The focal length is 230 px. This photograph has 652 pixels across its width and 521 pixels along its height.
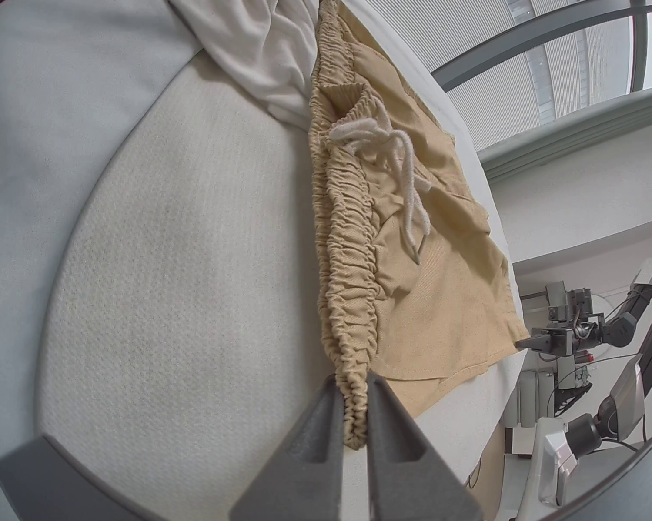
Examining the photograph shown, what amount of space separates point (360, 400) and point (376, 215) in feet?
0.287

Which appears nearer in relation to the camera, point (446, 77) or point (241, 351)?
point (241, 351)

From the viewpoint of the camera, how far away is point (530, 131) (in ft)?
3.686

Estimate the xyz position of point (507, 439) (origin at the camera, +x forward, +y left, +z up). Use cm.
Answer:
(160.4, -198.6, -205.7)

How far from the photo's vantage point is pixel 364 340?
0.087 meters

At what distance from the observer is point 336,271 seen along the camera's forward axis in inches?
3.56

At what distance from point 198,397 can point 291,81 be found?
0.168 meters

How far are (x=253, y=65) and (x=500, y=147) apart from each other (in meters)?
2.003

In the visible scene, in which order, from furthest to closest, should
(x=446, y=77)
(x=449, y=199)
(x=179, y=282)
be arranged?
(x=446, y=77), (x=449, y=199), (x=179, y=282)

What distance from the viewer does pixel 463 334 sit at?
0.195m

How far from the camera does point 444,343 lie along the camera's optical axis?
168 mm

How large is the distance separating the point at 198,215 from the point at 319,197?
0.054m

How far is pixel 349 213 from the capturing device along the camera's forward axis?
0.100 metres

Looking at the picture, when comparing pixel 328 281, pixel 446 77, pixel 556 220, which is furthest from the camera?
pixel 556 220

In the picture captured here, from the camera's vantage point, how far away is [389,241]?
4.83 inches

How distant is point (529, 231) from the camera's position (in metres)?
1.449

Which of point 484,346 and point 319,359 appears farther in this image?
point 484,346

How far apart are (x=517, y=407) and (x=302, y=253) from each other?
272.1 centimetres

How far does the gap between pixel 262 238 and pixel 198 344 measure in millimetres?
52

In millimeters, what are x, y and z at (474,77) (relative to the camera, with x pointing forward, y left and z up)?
(909, -844, 1087)

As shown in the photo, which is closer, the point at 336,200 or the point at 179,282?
the point at 179,282

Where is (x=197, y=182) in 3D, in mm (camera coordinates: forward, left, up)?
(86, 55, 32)

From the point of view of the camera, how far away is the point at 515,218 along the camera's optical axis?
5.054ft
